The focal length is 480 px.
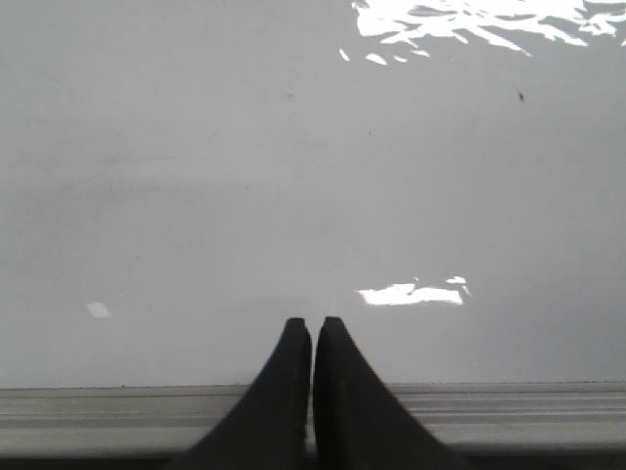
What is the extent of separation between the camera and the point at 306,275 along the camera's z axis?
0.169 meters

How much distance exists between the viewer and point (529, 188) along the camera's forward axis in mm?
172

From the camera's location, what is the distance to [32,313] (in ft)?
0.552

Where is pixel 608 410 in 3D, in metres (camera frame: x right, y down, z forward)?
(0.089, 0.059, 0.147)

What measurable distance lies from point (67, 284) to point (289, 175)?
8.6 cm

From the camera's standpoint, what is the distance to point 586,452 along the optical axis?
14.4 centimetres

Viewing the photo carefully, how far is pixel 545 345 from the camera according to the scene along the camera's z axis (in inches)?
6.33

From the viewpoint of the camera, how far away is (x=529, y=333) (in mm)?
162

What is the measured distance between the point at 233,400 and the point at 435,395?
6.4 cm

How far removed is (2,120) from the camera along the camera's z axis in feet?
0.583

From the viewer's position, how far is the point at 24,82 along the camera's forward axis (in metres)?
0.179

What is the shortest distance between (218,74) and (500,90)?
10.3cm

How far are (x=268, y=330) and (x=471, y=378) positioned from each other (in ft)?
0.228

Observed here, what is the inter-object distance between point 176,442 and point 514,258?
0.125 m

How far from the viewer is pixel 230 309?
0.550 feet

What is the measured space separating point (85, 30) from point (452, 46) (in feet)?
0.446

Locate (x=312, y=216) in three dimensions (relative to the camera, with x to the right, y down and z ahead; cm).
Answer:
(0.0, 0.0, 17.2)

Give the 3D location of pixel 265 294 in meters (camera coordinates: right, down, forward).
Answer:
(-0.017, 0.027, 0.168)
